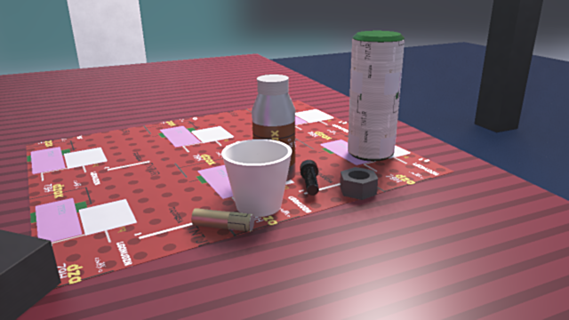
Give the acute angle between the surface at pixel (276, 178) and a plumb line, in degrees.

10°

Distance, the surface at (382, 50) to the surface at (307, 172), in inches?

5.6 inches

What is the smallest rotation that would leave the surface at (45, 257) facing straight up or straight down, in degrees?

90°

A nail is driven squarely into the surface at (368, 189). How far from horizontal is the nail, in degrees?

0°

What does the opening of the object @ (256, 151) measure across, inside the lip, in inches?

2.1 inches

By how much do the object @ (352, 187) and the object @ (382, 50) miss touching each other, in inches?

2.1 inches

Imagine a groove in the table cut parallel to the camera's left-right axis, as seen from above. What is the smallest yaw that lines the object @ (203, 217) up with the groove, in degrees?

13°

